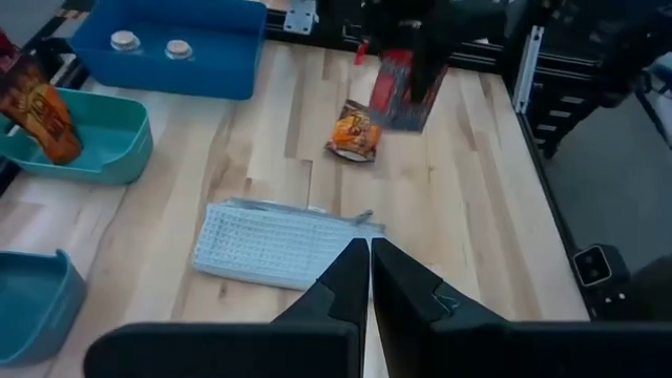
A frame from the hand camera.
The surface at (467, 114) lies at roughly 60.7 centimeters from the camera.
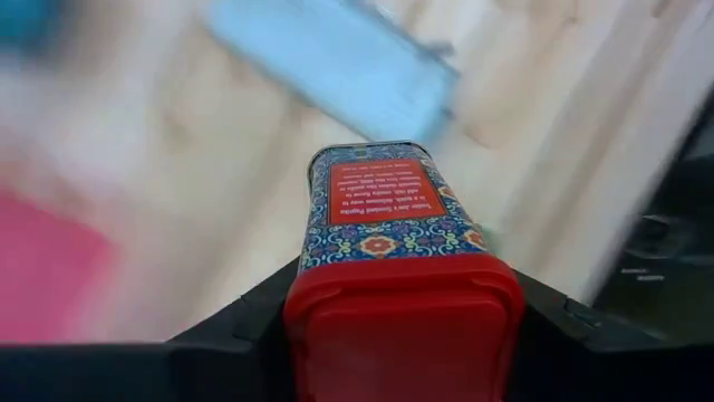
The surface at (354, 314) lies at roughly 6.5 centimeters from the camera.
